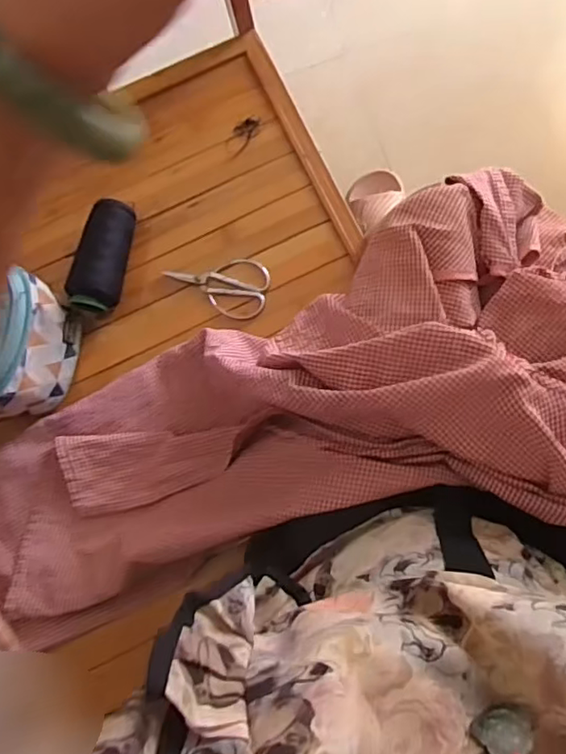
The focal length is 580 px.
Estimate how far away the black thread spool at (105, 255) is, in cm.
63.8
